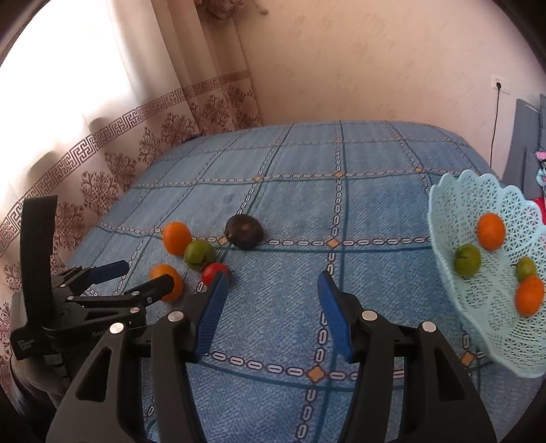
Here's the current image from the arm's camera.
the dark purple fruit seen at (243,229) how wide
0.042 m
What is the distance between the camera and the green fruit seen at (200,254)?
0.205 m
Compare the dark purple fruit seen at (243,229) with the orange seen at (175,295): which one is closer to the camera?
the orange
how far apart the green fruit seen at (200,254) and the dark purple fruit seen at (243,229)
0.053 m
